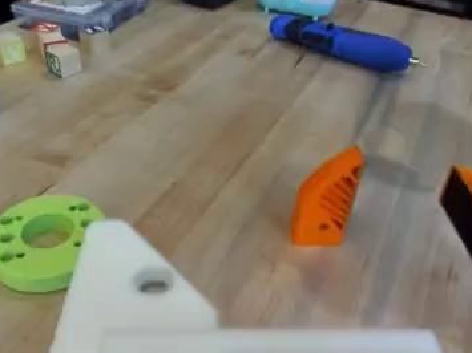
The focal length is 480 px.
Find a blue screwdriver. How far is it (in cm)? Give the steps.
Position in the image: (371, 51)
Opposite edges: (269, 25), (422, 63)
Size in the image = √((422 - 269)² + (63 - 25)²) = 158 px
Real size ≈ 22.6 cm
Depth = focal length · real size / size in the image = 480 · 22.6 / 158 = 68.7 cm
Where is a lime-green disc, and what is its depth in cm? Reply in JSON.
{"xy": [33, 268], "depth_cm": 33.5}
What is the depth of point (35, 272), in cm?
33.4
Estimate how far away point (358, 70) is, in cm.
66.7
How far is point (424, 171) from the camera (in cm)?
48.8
